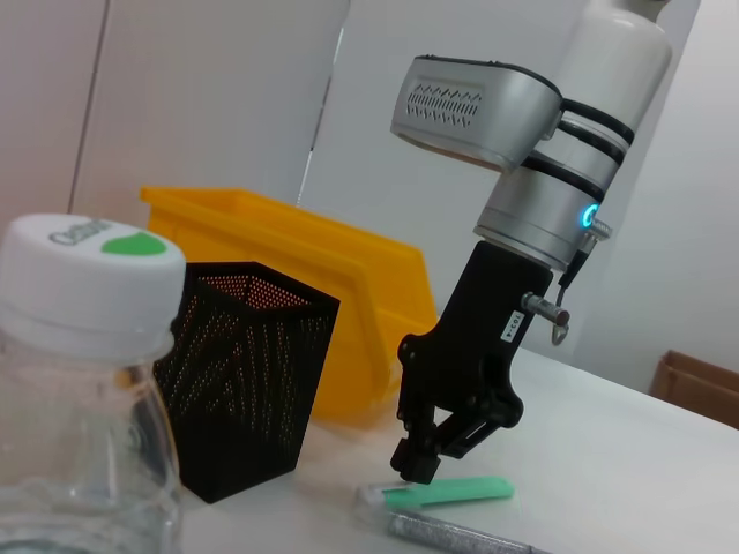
[request] Work out how far point (397,261) is from the camera's viewpoint.
[reply] 0.594 m.
[request] What depth does the camera see the art knife at pixel (445,493) at?
[reply] 0.427 m.
[request] I need to know if point (263,120) is closer than 1 m to the camera.
[reply] Yes.
[request] When you look at this photo, can you tell me which of the two, point (377,472) or point (696,68), is positioned farther away from the camera that took it?
[reply] Point (696,68).
[request] Tell me: point (84,352) or point (715,439), which is nearer the camera?
[reply] Point (84,352).
[request] need distance the art knife at pixel (445,493) to point (397,261)
[reply] 0.222 m.
